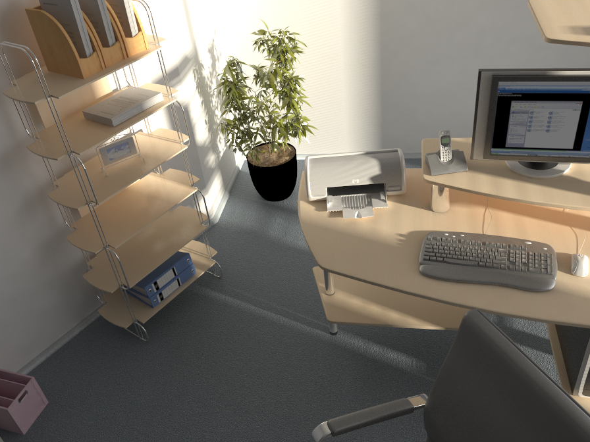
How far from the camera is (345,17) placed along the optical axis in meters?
3.70

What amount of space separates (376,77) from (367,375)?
2058 mm

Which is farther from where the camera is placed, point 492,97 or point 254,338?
point 254,338

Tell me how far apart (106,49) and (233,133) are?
1.33 meters

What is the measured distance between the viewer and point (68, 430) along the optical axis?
2627 millimetres

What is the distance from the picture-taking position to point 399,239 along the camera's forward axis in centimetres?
234

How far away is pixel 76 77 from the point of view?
7.71 ft

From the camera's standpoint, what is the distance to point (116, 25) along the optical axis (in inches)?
94.7

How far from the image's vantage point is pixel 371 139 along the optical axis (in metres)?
4.18

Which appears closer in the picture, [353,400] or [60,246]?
[353,400]

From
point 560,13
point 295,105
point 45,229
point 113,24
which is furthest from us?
point 295,105

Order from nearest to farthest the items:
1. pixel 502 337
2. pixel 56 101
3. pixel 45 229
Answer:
1. pixel 502 337
2. pixel 56 101
3. pixel 45 229

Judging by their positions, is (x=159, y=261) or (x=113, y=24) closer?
(x=113, y=24)

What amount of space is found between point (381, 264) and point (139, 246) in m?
1.42

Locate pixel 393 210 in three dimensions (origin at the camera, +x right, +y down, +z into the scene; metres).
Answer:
(0.42, -0.04, 2.49)

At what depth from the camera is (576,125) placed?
2179 millimetres

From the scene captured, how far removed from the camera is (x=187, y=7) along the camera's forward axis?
131 inches

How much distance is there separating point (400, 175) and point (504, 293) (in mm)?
708

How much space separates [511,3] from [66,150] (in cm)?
267

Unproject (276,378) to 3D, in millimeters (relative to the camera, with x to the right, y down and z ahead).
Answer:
(-86, 747, 2751)

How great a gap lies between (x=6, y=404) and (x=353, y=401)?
1572mm

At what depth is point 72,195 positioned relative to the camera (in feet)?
8.48

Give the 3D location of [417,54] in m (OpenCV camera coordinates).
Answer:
(0.78, -1.06, 3.77)
